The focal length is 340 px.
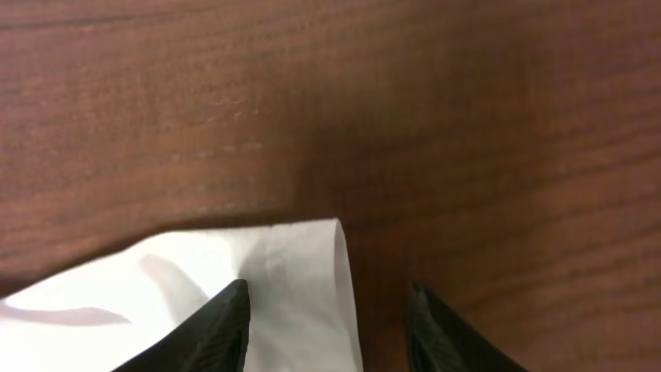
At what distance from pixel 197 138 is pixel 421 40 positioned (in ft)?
0.255

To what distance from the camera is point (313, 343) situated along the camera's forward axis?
0.311 ft

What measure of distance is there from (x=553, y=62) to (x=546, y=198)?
4.1cm

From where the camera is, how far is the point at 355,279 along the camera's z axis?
0.334ft

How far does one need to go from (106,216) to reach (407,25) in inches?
4.53

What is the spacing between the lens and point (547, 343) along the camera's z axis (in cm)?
9.6

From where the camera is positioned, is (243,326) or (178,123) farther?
(178,123)

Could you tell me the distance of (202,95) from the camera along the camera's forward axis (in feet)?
0.358

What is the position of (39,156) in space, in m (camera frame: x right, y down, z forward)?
(-0.098, -0.009, 0.113)

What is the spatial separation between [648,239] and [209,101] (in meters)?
0.138

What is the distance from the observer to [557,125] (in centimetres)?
10.0

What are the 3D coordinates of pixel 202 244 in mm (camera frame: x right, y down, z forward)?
(-36, 17, 97)

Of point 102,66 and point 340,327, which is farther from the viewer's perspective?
point 102,66

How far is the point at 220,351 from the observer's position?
0.071m

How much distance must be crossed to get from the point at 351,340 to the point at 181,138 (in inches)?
3.21

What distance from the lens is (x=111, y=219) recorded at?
0.359 feet

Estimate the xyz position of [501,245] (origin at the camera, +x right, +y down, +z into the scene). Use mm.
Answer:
(52, 18, 99)

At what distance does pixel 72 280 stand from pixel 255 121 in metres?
0.073

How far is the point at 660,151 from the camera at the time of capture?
9.7cm

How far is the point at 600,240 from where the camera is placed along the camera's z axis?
0.097 m
